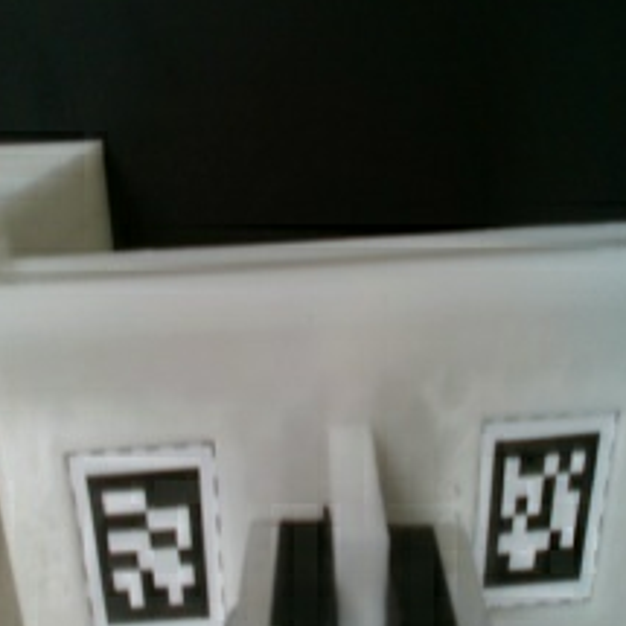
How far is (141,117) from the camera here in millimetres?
128

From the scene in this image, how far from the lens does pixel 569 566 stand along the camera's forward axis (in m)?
0.119

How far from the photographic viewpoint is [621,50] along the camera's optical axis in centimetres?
12.8

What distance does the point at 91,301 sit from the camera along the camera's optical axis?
0.100 meters

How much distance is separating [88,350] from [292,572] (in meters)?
0.052

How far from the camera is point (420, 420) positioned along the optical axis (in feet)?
0.357

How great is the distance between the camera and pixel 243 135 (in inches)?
5.10

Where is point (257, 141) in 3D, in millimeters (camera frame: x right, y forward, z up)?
(-16, 130, 27)

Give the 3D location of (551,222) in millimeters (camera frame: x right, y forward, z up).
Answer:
(71, 137, 15)

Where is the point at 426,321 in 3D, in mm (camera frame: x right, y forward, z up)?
(26, 103, -1)

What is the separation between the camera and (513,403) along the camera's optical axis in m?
0.108

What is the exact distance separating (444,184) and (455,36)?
2.3 centimetres

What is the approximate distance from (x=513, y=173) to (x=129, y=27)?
110mm

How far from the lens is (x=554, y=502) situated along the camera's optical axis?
0.377 feet

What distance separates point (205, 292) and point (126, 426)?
2.7 cm

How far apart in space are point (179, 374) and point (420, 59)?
80mm

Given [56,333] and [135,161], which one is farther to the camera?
[135,161]

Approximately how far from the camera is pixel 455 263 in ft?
0.330

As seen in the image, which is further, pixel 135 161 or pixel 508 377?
pixel 135 161

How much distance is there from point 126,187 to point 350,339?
71mm
